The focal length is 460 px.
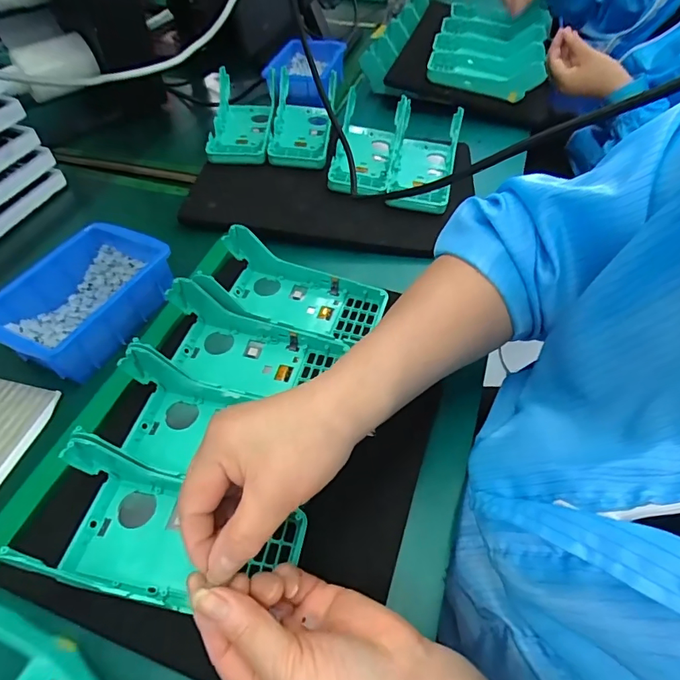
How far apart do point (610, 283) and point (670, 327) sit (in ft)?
0.117

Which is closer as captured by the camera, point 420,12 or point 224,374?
point 224,374

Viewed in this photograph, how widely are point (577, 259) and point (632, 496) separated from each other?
0.166 m

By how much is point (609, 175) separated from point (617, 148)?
0.115 ft

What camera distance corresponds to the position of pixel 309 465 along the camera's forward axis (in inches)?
9.08

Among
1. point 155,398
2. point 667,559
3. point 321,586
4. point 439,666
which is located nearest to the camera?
point 667,559

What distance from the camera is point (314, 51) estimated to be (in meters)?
0.758

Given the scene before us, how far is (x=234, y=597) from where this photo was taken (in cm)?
23.4

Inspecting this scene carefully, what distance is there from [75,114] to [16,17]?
13.8 centimetres

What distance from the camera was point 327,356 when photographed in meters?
0.422

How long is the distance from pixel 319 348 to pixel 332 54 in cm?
58.3

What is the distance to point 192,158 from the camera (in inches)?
32.74

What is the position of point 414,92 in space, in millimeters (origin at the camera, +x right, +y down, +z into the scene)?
(115, -384, 716)

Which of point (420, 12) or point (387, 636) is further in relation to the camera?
point (420, 12)

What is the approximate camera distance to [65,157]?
645mm

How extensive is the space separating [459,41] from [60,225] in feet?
2.248

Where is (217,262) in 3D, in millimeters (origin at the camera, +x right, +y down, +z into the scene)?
(-129, -82, 485)

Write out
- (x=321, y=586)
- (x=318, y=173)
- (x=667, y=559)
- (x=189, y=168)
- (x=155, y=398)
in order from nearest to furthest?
(x=667, y=559)
(x=321, y=586)
(x=155, y=398)
(x=318, y=173)
(x=189, y=168)

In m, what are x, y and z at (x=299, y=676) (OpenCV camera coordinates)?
(-0.019, 0.154, 0.211)

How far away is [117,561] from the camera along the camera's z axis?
311 millimetres

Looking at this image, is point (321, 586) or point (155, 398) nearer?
point (321, 586)

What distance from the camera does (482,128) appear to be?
0.677m

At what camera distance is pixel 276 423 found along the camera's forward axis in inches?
9.35
